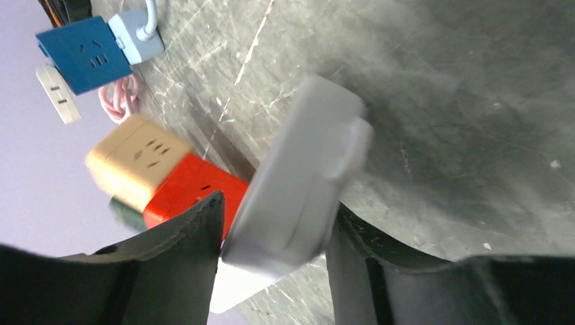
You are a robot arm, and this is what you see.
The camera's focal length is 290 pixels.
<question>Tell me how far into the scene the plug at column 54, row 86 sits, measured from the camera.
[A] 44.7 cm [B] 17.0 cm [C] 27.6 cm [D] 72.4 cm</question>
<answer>C</answer>
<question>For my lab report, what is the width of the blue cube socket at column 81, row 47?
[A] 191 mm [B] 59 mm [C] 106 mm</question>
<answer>B</answer>
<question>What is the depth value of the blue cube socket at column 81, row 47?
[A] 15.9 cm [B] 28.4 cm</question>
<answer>B</answer>
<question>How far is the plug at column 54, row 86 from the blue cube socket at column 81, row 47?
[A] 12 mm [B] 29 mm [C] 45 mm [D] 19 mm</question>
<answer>C</answer>
